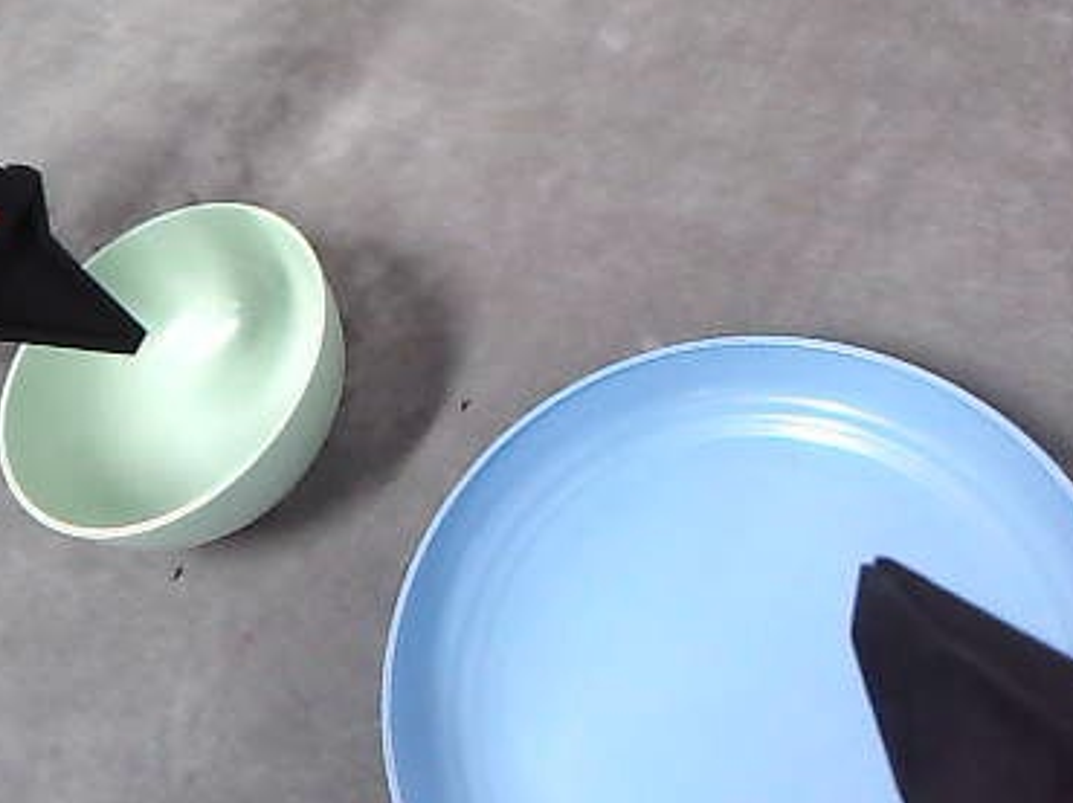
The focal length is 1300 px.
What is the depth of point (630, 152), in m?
0.497
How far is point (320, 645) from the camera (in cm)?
43.6
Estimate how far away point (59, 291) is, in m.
0.458
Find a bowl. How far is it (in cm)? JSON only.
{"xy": [178, 372], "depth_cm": 52.1}
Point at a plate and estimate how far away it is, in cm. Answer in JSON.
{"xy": [772, 659], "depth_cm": 36.7}
